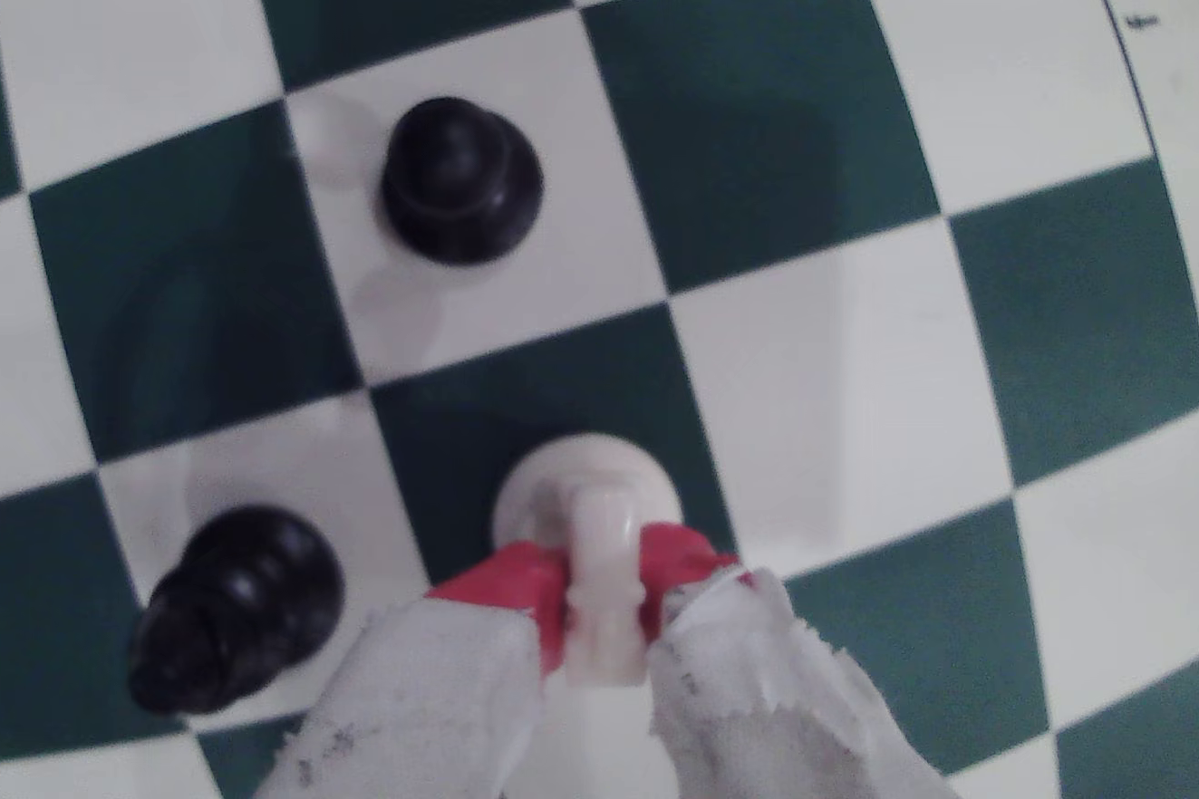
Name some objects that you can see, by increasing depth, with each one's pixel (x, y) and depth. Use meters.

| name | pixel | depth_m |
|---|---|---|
| black chess piece | [462, 185] | 0.101 |
| black chess piece | [256, 592] | 0.111 |

